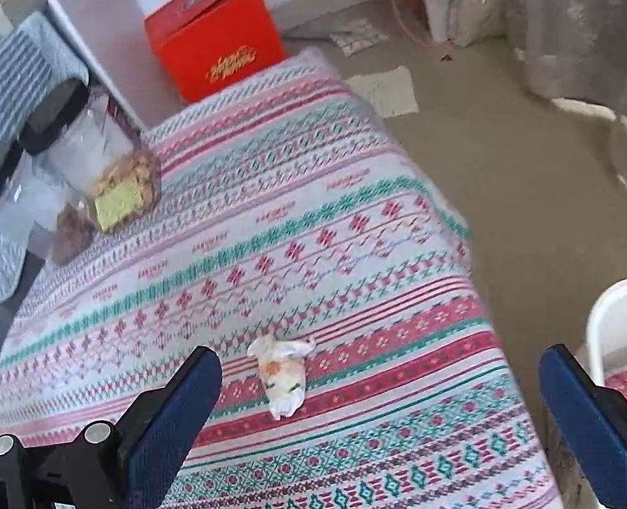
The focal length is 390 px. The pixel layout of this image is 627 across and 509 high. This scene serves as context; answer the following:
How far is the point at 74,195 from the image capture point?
14.98 inches

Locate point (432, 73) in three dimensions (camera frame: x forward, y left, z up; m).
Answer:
(0.769, -0.251, 0.401)

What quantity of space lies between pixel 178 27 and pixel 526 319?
0.849 m

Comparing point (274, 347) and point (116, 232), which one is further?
point (116, 232)

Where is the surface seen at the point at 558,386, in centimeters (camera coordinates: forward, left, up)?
(8.5, -6.3, -3.6)

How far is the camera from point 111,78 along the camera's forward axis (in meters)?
0.733

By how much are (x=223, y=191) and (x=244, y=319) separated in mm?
142

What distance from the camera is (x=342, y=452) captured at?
0.235 meters

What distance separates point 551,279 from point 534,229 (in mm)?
86

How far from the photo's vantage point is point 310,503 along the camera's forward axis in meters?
0.225

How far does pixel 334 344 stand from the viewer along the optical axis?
0.895 ft

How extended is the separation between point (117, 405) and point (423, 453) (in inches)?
10.75

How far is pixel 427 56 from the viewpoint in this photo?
80.3cm

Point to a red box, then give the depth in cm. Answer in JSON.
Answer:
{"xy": [217, 34], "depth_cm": 72.3}

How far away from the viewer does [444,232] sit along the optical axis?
0.990ft

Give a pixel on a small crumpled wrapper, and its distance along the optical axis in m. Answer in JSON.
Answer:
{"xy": [282, 375], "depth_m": 0.259}

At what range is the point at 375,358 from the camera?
0.257 meters

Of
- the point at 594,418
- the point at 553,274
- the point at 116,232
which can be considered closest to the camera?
the point at 594,418

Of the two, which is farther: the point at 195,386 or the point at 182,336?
the point at 182,336
